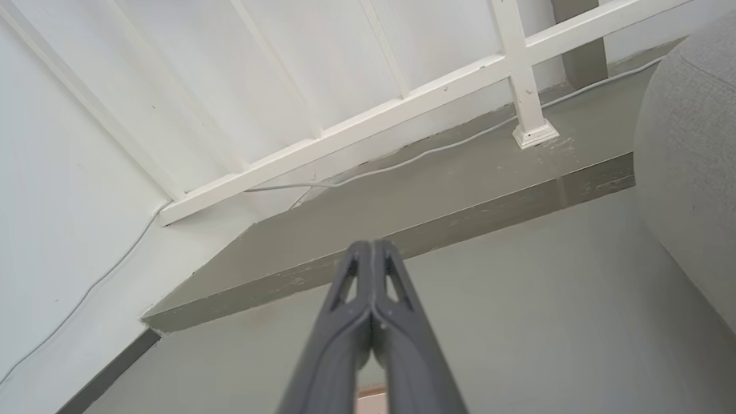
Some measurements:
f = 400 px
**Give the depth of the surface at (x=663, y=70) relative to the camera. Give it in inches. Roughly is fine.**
16

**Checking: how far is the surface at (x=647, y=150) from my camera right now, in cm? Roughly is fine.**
44

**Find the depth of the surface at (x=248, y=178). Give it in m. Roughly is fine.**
0.87

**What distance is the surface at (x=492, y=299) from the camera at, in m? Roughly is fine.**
0.65

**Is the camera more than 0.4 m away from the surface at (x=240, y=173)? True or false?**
True.

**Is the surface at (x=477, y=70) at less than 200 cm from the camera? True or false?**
True.

